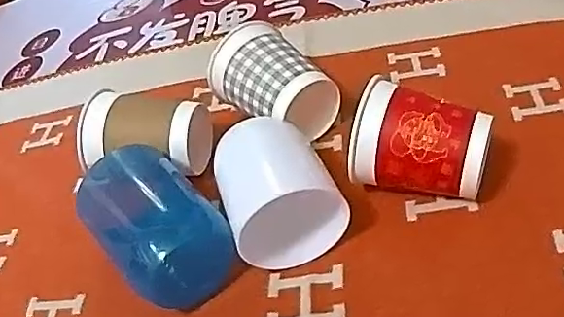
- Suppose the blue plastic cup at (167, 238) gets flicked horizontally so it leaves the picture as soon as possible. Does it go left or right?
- left
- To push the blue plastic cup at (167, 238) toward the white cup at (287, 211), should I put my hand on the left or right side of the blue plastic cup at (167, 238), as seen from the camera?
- left
